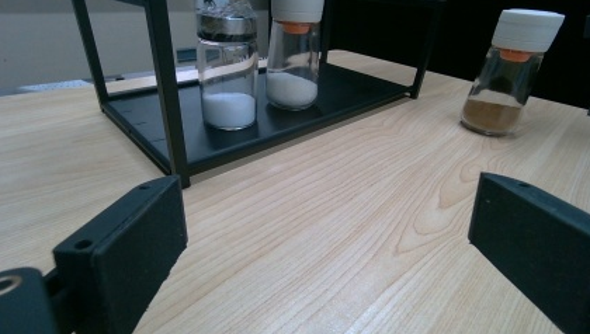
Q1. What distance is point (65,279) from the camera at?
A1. 5.9 cm

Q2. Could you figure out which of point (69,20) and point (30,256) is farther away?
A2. point (69,20)

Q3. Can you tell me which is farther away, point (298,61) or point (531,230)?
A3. point (298,61)

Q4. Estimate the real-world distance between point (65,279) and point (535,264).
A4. 10.3 cm

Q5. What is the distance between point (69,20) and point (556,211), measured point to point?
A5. 171.6 cm

